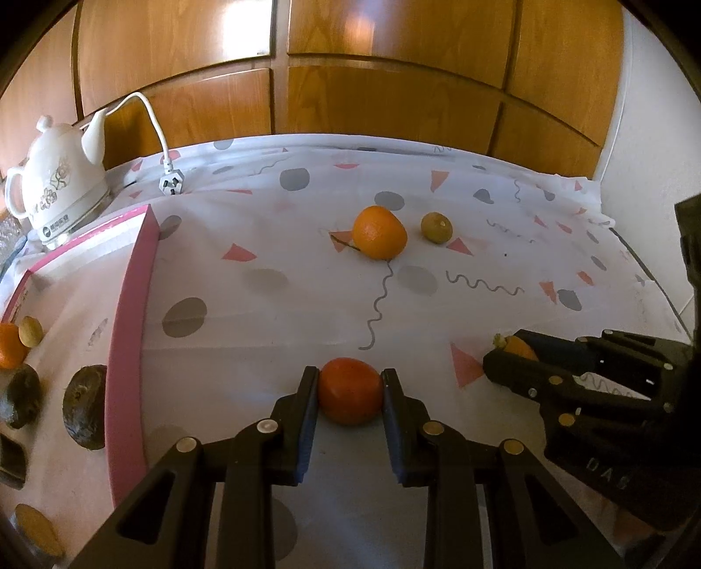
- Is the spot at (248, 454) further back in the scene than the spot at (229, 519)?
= Yes
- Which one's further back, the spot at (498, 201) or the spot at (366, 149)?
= spot at (366, 149)
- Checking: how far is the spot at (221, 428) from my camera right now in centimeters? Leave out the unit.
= 9.9
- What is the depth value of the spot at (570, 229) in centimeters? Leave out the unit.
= 29.4
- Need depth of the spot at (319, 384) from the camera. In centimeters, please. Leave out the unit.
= 10.8
